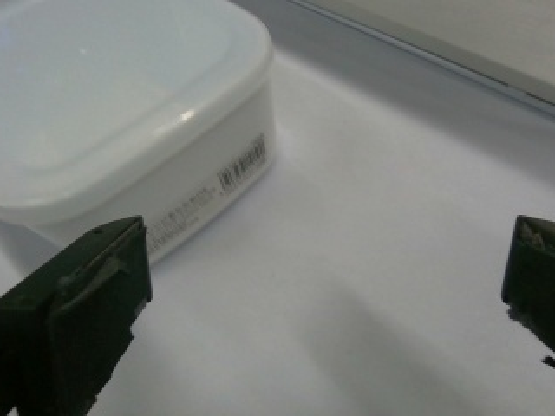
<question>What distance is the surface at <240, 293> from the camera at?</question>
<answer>6.1 in, roughly.</answer>
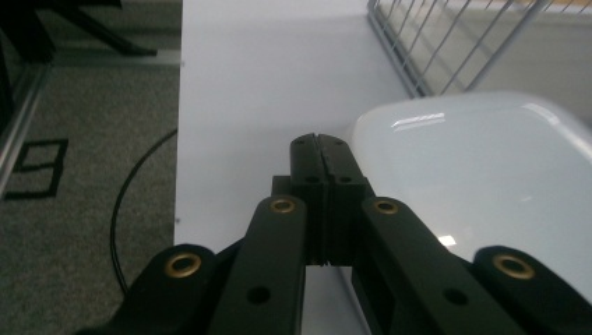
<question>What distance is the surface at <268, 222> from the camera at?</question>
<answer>2.8 in, roughly.</answer>
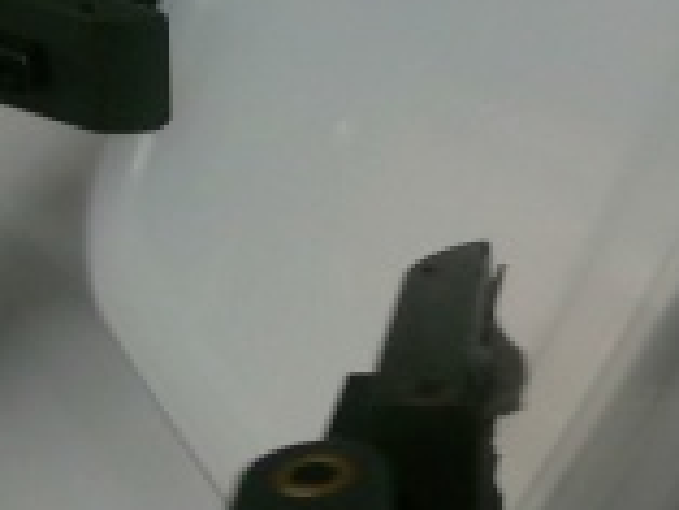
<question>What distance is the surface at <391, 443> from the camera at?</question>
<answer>2.9 in, roughly.</answer>
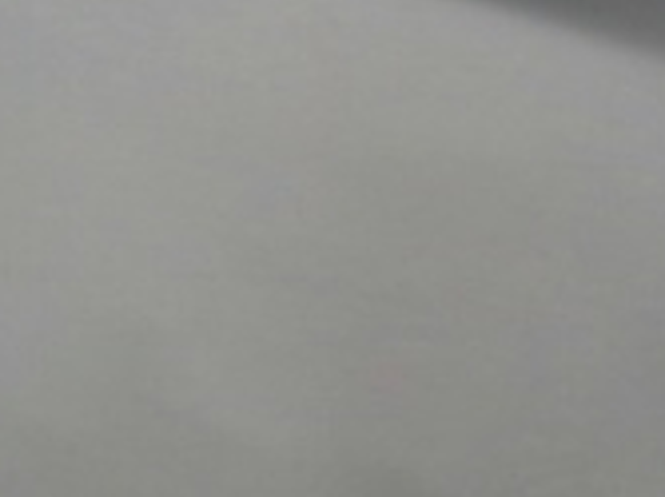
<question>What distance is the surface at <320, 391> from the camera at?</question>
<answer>6.2 in, roughly.</answer>
